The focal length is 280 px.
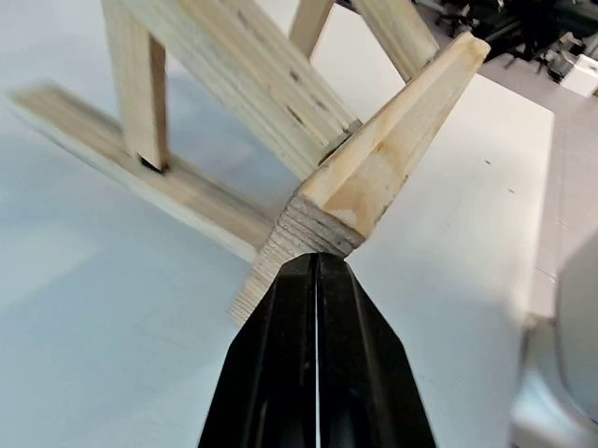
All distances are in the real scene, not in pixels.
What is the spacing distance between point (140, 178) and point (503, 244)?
0.323 m

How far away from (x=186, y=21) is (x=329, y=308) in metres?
0.109

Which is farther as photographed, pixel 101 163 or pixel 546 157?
pixel 546 157

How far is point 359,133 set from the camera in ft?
0.358

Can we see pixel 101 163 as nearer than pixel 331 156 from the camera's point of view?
No

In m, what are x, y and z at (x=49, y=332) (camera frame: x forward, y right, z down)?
(0.156, -0.143, 0.050)

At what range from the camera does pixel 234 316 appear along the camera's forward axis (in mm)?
178

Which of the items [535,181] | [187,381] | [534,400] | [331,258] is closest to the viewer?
[331,258]

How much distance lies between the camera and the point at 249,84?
10.2cm

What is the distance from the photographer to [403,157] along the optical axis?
11.3cm

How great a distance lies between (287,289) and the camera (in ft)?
0.240

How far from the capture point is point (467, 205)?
0.315 metres

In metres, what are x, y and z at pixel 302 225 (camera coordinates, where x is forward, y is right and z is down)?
(0.095, -0.002, -0.006)

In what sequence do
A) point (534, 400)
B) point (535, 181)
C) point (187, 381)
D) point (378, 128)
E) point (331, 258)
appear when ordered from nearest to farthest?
point (331, 258), point (378, 128), point (187, 381), point (534, 400), point (535, 181)

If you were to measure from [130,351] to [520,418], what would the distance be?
0.254 m

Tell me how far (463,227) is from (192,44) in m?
0.282

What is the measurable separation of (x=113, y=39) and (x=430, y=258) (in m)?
0.258

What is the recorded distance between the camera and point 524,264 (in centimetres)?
27.9

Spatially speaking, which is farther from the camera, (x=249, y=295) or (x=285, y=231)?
(x=249, y=295)

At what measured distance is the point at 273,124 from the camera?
0.353 ft

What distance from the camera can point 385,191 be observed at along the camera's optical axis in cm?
10.1

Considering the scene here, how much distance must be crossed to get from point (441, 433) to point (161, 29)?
24.7 cm

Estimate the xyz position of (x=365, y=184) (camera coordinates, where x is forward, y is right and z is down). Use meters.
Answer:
(0.097, 0.020, -0.020)
